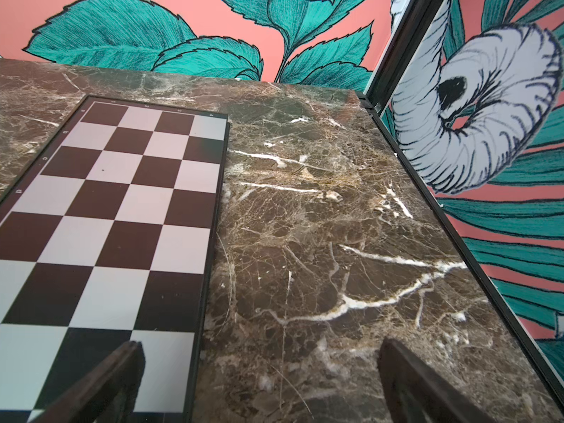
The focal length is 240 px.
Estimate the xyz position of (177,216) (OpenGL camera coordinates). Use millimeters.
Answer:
(-74, -3, -160)

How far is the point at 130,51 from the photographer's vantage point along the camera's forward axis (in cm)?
33.6

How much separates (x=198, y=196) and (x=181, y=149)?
0.177 ft

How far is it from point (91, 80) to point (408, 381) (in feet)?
1.322

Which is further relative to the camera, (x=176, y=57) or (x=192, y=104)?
(x=176, y=57)

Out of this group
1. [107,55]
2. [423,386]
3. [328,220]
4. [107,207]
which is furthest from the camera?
[107,55]

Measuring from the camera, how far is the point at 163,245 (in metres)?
0.145

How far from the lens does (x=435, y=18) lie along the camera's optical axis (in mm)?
367

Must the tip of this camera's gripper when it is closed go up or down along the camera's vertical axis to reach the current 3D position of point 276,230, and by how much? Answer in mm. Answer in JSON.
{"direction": "up", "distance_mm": 37}

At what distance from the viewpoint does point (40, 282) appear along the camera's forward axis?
0.116 m

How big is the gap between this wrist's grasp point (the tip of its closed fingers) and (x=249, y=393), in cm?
6.3

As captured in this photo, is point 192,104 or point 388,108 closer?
point 192,104

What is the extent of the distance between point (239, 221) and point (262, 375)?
0.355 ft

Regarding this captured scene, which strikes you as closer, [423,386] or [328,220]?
[423,386]

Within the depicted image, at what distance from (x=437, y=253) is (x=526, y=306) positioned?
0.391ft

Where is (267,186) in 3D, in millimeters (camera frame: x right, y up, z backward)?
(-16, 23, -237)

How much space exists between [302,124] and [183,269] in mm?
241

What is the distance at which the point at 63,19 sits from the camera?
29.2 cm

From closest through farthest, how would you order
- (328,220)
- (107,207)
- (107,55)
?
(107,207) → (328,220) → (107,55)

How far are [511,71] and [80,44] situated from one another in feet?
1.758

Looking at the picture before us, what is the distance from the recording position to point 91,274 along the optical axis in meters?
0.125

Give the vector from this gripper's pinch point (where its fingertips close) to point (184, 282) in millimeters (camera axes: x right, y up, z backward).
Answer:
(-49, 13, -41)

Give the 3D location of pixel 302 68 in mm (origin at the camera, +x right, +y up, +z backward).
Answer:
(31, 224, -411)

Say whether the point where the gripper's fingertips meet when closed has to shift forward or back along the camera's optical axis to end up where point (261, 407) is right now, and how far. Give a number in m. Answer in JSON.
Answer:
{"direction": "forward", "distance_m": 0.039}

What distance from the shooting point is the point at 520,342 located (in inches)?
7.89

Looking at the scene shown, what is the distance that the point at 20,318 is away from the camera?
105 millimetres

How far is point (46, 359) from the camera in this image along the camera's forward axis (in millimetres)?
99
